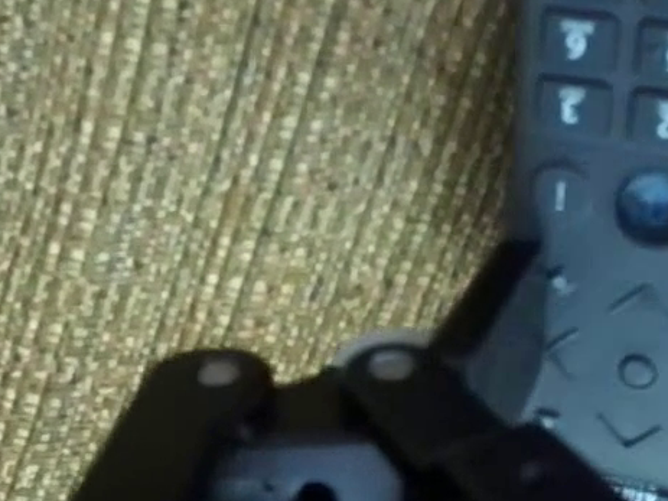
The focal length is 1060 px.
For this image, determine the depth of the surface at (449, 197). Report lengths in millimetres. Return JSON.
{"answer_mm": 159}
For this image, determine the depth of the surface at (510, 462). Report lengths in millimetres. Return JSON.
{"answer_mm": 96}
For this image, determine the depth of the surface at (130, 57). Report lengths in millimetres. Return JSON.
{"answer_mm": 153}
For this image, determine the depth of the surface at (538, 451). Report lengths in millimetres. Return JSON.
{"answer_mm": 97}
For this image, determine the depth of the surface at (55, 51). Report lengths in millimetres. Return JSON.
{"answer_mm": 154}
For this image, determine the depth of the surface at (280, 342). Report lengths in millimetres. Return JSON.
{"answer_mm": 171}
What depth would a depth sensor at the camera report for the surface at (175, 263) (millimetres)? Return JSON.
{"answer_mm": 166}
